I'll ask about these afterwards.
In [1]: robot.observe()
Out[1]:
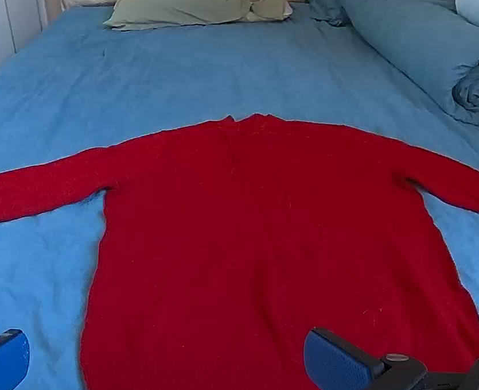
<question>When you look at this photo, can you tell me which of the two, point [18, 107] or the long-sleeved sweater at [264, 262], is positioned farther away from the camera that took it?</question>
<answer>point [18, 107]</answer>
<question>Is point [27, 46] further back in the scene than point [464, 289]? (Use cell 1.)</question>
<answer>yes</answer>
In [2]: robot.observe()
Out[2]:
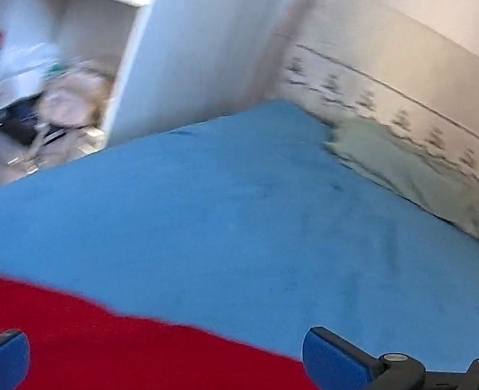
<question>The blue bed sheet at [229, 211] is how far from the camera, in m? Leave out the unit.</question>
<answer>0.575</answer>
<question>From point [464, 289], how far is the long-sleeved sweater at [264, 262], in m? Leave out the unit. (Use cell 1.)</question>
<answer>0.241</answer>
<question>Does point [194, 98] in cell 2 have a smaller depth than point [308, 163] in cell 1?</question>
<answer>no</answer>
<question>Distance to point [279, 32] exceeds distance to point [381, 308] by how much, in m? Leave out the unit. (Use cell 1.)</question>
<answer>0.917</answer>
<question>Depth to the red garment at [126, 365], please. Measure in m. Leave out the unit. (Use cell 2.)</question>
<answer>0.270</answer>
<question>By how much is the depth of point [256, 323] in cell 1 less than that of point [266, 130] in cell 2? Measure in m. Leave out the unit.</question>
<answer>0.673</answer>
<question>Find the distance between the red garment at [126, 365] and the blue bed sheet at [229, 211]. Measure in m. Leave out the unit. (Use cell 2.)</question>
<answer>0.326</answer>
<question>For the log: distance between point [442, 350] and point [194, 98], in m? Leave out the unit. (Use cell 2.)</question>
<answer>0.988</answer>
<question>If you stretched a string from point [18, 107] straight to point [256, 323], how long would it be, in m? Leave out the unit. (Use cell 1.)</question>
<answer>0.736</answer>
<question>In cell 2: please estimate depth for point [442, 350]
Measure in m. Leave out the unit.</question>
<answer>0.508</answer>
